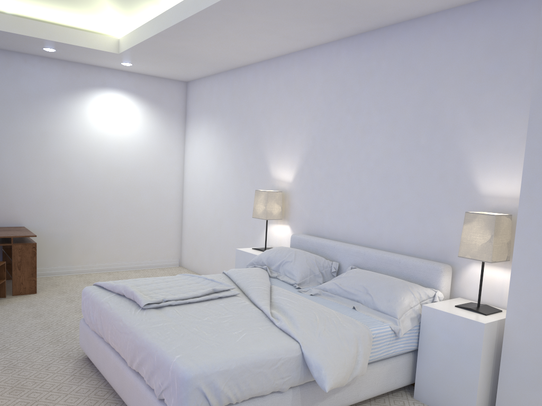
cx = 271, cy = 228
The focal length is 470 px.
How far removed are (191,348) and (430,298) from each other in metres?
1.61

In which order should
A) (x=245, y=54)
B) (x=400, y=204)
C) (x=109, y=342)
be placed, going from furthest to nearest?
(x=245, y=54), (x=400, y=204), (x=109, y=342)

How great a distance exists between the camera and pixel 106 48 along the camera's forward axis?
189 inches

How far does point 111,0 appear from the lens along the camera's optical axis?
448cm

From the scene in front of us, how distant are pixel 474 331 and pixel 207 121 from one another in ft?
13.8

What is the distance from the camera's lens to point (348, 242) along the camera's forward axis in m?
3.92

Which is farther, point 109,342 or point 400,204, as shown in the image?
point 400,204

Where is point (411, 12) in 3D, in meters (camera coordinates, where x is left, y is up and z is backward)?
(-0.97, 1.49, -3.23)

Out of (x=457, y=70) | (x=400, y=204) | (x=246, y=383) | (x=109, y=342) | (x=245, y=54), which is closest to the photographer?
(x=246, y=383)

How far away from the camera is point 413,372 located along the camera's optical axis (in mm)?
2959

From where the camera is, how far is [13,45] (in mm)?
4768

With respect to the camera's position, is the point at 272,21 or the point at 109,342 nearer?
the point at 109,342

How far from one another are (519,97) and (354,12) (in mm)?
1261

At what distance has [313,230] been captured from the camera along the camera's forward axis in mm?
4271

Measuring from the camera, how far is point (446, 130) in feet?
10.4

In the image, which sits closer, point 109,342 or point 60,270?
point 109,342

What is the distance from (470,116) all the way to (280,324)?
5.96ft

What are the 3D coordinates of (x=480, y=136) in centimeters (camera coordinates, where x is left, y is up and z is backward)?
(-133, 58, -297)

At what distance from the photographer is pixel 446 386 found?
2736 millimetres

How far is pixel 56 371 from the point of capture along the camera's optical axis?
3.02 metres

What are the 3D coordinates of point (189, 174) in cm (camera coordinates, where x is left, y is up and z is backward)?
(109, 71, -626)

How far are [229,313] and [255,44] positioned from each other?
2650mm

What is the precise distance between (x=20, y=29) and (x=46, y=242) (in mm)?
2329
